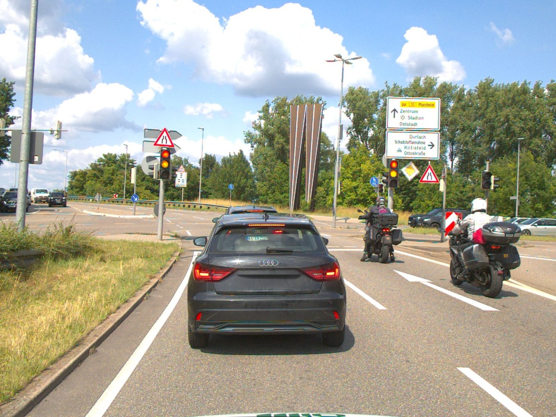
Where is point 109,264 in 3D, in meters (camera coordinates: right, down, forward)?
(-3.70, 1.16, 12.29)

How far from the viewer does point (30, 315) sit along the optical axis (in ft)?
21.6

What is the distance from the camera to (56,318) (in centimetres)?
668

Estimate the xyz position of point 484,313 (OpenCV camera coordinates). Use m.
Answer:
(2.99, 1.46, 8.18)

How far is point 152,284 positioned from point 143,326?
10.6 ft

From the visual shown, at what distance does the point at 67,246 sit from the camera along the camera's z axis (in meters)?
12.1

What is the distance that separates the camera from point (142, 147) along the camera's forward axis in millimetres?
21828

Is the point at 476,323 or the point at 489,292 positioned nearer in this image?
the point at 476,323

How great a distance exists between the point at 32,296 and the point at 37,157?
157 inches

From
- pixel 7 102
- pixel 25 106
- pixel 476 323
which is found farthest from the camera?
pixel 7 102

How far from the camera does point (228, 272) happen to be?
570 cm

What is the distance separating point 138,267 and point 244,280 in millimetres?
6784

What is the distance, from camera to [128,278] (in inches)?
399

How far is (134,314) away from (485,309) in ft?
17.0

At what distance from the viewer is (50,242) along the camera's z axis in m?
11.4

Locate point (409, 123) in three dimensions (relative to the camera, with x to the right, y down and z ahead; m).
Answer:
(5.53, -3.39, 23.63)

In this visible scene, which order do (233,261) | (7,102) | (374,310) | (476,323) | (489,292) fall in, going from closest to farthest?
(233,261), (476,323), (374,310), (489,292), (7,102)

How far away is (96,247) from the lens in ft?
47.8

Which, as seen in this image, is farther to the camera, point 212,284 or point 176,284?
point 176,284

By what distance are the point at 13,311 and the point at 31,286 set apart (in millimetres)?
1670

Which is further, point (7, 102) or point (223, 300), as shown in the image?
point (7, 102)

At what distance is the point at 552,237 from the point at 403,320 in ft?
106

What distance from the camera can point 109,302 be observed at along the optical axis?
7.80 m
